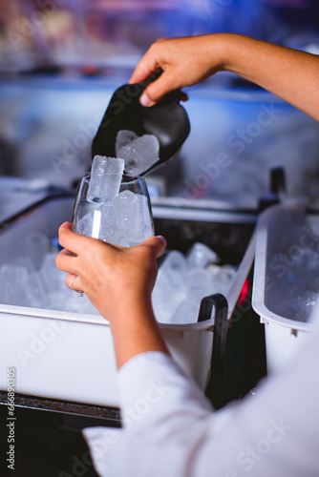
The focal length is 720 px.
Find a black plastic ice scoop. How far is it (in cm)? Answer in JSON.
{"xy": [142, 122], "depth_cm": 94.7}
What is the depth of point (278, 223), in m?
1.10
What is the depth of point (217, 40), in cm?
84.6
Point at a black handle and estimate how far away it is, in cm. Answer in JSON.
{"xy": [217, 345], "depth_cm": 75.6}
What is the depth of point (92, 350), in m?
0.77
